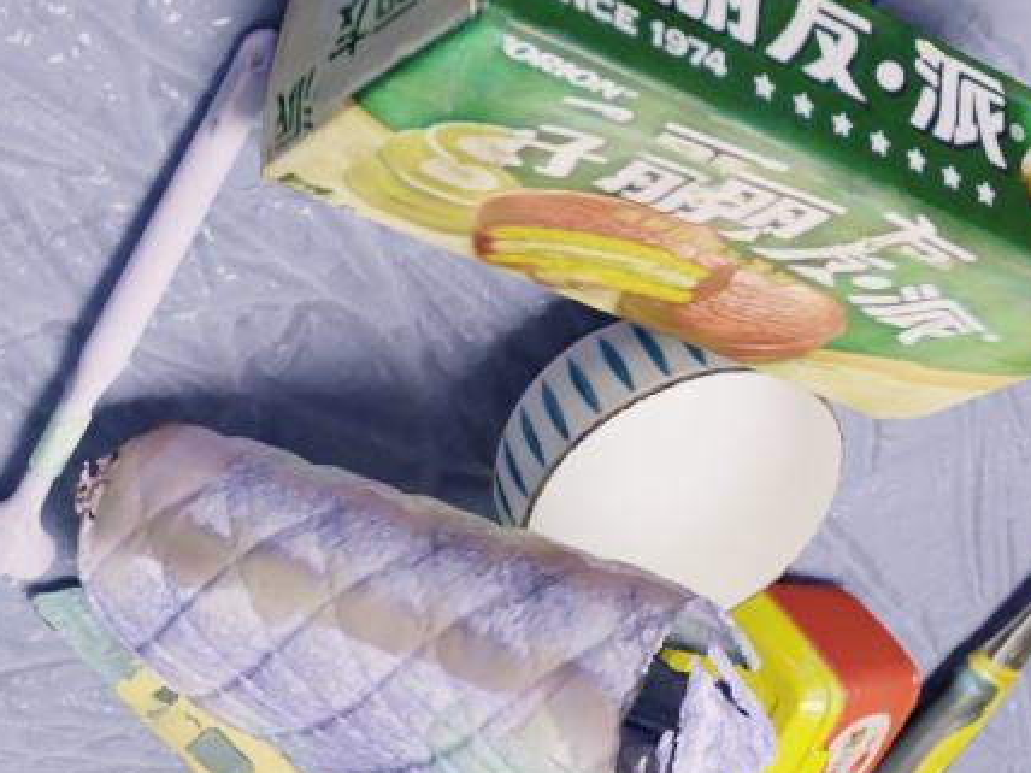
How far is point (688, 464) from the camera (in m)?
0.697
